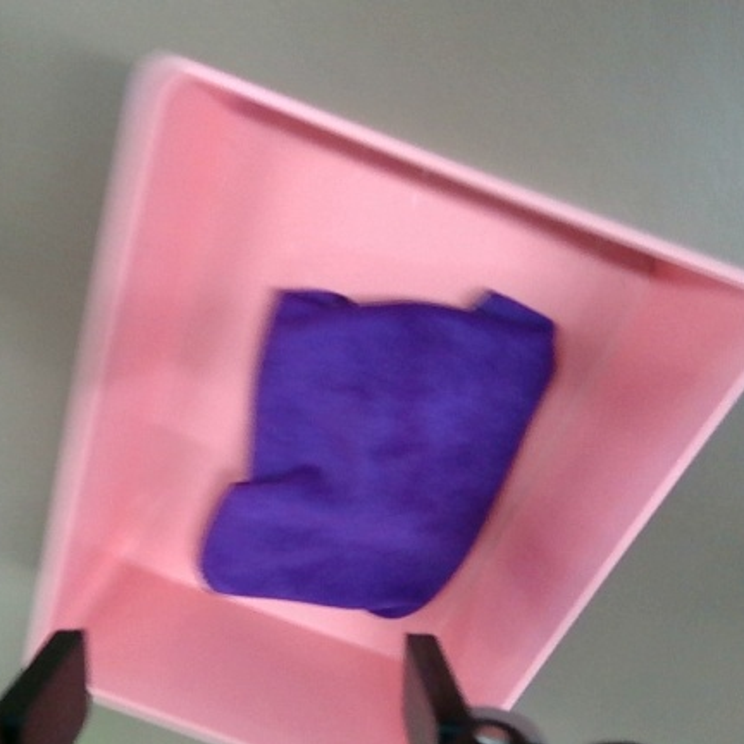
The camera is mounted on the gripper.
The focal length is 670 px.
(1) Rotate the picture 90 degrees clockwise: which edge, top or bottom, is the pink bin located at [250, 193] now closer to?
Solution: Top
(2) In which direction, left or right, would the pink bin located at [250, 193] travel across the frame if it were taken away from the middle?
Solution: Left
